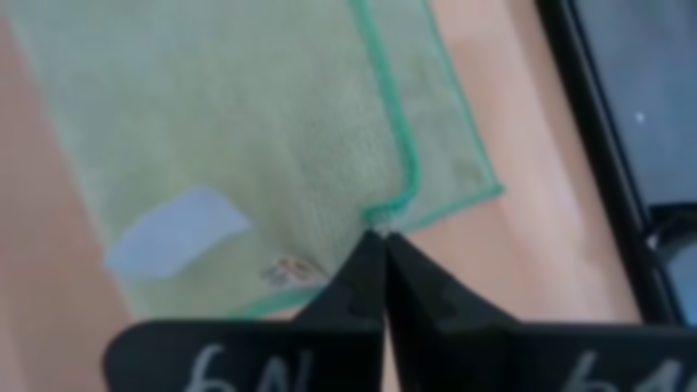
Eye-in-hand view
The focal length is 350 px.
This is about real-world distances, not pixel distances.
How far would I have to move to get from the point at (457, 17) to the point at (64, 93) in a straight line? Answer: approximately 25.5 cm
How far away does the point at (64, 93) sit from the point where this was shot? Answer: approximately 16.9 cm
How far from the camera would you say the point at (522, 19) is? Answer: approximately 28.8 cm
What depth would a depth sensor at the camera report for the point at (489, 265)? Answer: approximately 24.7 cm
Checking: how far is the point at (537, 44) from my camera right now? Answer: approximately 29.1 cm
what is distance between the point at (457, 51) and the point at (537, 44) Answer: approximately 8.4 cm
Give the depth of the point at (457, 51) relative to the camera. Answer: approximately 26.1 cm
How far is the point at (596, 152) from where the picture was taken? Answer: approximately 29.3 cm
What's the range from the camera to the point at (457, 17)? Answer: approximately 26.5 cm
